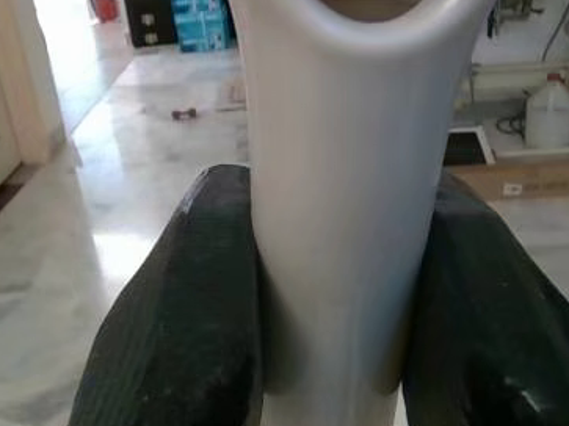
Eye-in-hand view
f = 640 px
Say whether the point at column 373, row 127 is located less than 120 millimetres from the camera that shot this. Yep
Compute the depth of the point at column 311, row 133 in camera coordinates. Approximately 62 millimetres
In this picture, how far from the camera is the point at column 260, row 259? Approximately 73 millimetres
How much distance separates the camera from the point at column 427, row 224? Approximately 72 millimetres
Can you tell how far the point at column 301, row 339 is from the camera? Approximately 76 millimetres
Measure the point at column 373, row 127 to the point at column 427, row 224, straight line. Approximately 16 millimetres
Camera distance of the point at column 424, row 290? Approximately 77 millimetres
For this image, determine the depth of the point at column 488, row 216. Approximately 94 millimetres
